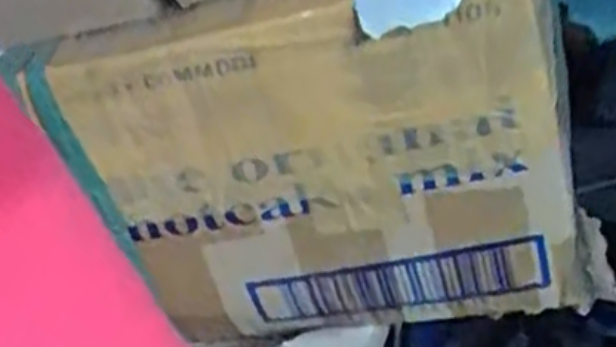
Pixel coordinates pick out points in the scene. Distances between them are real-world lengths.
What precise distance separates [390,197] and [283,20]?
0.358ft

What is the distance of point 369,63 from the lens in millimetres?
445

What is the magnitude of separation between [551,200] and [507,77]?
71 millimetres

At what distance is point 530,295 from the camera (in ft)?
1.732

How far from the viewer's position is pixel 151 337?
0.242m

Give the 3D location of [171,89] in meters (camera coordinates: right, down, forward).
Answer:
(-0.066, -0.041, 0.468)

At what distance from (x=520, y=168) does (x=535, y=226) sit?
0.036 metres

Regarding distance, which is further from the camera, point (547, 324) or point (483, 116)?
point (547, 324)

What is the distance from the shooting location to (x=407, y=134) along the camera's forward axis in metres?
0.460

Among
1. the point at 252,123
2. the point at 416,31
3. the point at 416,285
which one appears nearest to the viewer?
the point at 416,31

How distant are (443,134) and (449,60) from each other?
37mm

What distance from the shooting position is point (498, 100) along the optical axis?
46.7 centimetres

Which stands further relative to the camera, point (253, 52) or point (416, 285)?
point (416, 285)

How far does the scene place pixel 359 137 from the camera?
1.540 ft

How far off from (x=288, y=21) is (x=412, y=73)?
6.1 cm

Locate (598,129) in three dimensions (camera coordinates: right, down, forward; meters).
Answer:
(0.248, -0.037, 0.847)

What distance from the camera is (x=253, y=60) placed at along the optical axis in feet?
1.485

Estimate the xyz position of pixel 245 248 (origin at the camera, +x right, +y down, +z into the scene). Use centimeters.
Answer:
(-3.3, 4.0, 51.5)

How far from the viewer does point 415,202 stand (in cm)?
48.8

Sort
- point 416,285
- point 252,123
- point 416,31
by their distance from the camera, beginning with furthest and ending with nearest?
point 416,285
point 252,123
point 416,31

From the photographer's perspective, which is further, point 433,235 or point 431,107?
point 433,235

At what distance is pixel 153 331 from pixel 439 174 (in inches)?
10.13

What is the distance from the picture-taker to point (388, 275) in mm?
523
